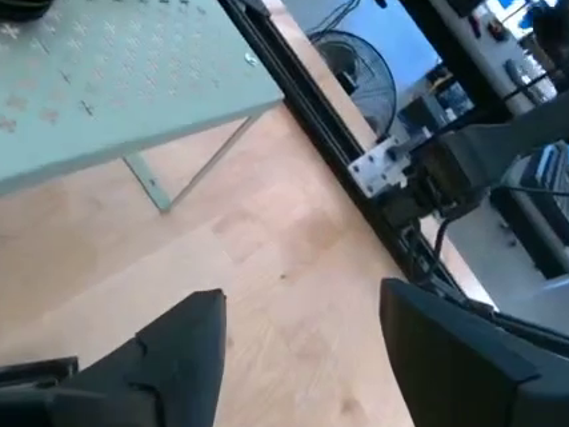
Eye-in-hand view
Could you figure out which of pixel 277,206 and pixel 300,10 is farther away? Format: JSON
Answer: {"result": "pixel 300,10"}
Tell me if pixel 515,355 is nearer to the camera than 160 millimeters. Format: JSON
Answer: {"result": true}
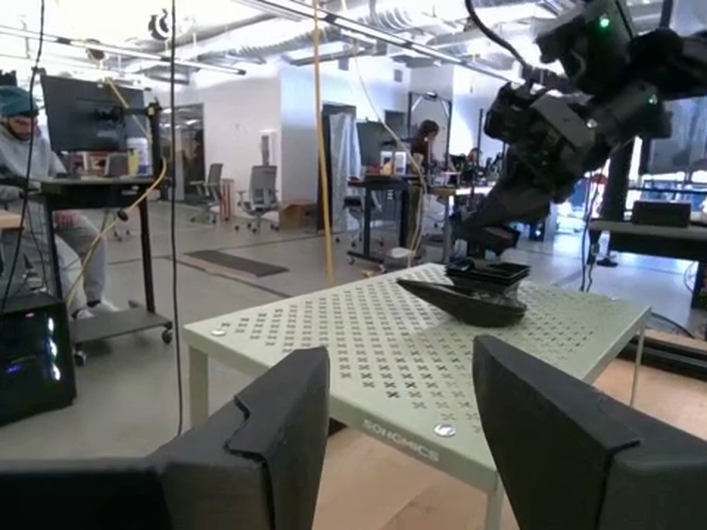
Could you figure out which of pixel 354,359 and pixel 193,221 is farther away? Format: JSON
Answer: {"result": "pixel 193,221"}
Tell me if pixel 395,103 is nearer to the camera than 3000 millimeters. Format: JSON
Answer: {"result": false}
